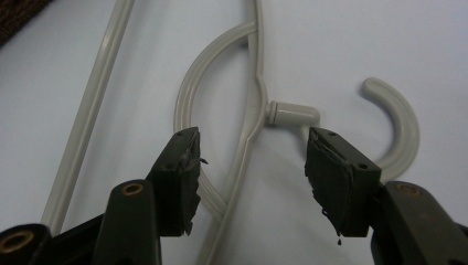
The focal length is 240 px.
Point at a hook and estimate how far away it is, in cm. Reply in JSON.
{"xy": [404, 126], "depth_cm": 13.3}
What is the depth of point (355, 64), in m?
0.148
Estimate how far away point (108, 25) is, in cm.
17.7
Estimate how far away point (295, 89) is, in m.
0.148
